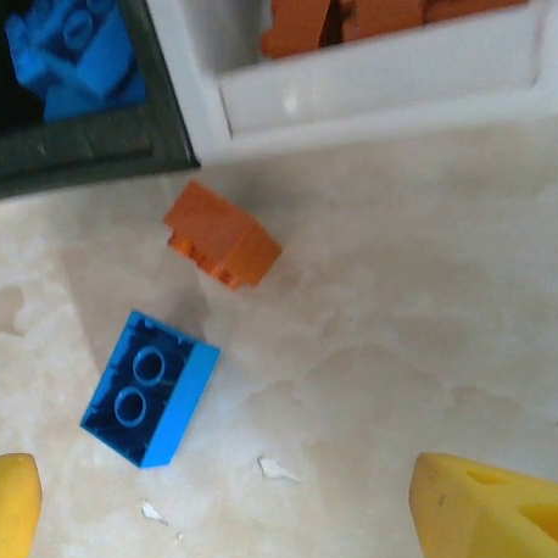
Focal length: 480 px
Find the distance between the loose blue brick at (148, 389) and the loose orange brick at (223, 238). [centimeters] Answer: Roughly 6.1cm.
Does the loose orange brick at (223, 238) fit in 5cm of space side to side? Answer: Yes.
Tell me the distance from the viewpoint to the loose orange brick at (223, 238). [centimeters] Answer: Roughly 16.1cm.
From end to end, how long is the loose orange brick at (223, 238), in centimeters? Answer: Roughly 4.4cm.
